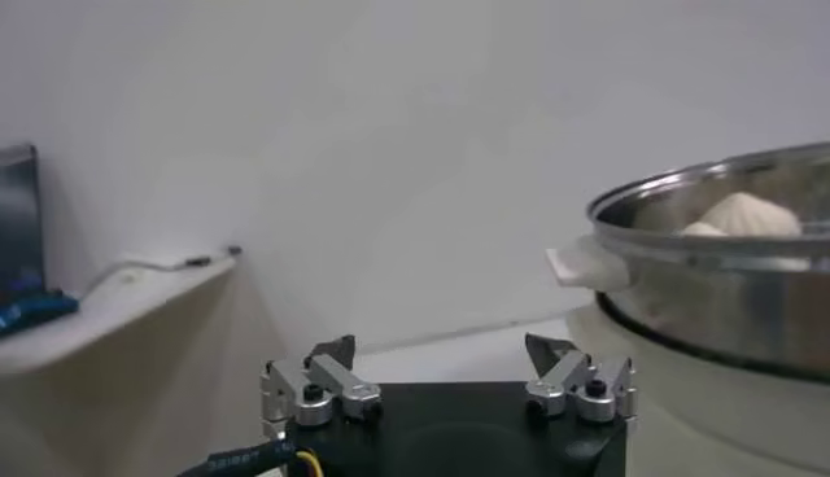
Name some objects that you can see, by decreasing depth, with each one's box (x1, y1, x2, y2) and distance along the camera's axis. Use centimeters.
black monitor: [0, 145, 45, 306]; 65.3 cm
black cable: [78, 245, 243, 302]; 63.2 cm
white steamed bun: [700, 192, 801, 236]; 34.6 cm
white steamed bun: [680, 222, 726, 236]; 30.7 cm
white round appliance: [568, 305, 830, 477]; 25.9 cm
silver metal steamer pot: [587, 143, 830, 382]; 20.5 cm

